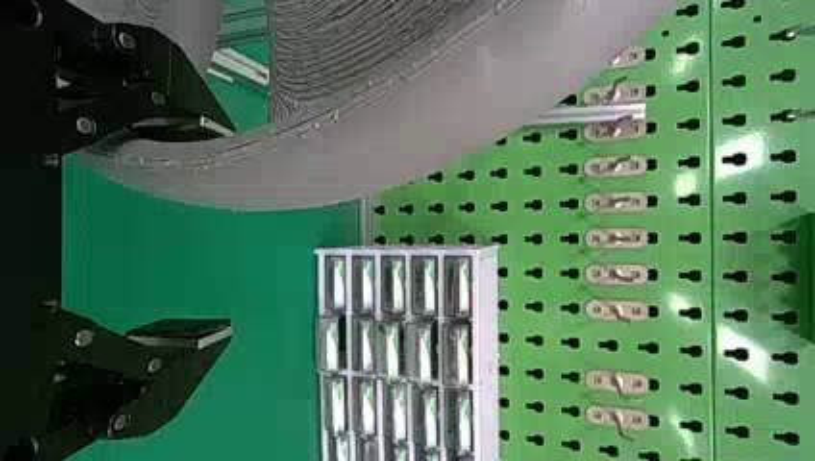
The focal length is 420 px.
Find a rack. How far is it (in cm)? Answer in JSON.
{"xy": [408, 350], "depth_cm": 50.3}
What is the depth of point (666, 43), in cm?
54.6
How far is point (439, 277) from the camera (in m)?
0.500
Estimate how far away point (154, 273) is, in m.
0.345
